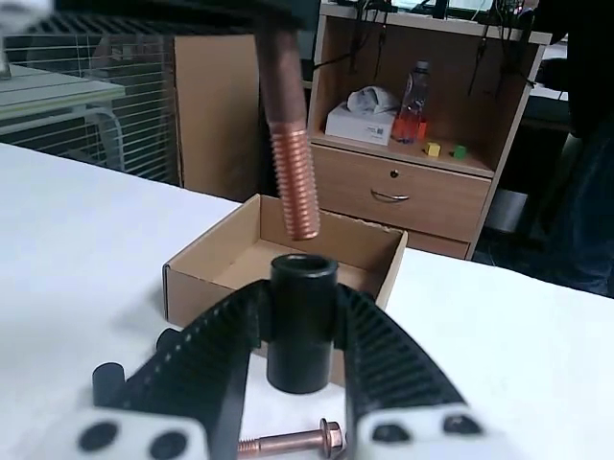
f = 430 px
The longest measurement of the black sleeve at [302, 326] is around 4.3 centimeters.
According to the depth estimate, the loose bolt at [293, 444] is 23.8 centimeters from the camera.
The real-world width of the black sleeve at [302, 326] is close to 1.9 centimeters.
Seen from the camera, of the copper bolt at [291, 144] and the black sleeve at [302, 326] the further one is the black sleeve.
